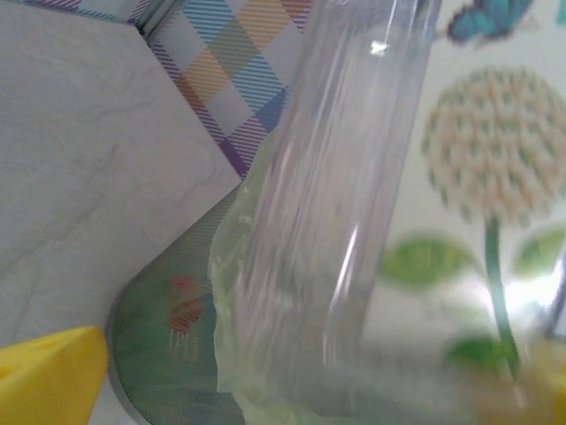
1. What planar move lines the claw up with the point at 168,354, no forward motion in cm? Answer in JSON. Use signs: + is right and down.
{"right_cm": -10, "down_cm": 17}
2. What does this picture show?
It shows a close-up of clear plastic next to a white flower-printed surface, with a pale marbled surface and a checked pattern behind.
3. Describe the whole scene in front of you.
A clear, shiny plastic item and a white surface printed with a round cream flower, green leaves and a blue butterfly fill the right side of the view. Behind them are a greenish mat-like surface, a pale marbled surface and a checked pattern in blue, purple and orange. A yellow shape pokes in at the lower left.
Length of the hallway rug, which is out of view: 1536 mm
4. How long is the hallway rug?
The hallway rug is 1536 mm long.
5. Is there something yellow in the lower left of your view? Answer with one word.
Yes
6. How far forward is the point at 168,354, measured from the fingertips along where the gripper points in cm? Answer in JSON.
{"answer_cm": 15}
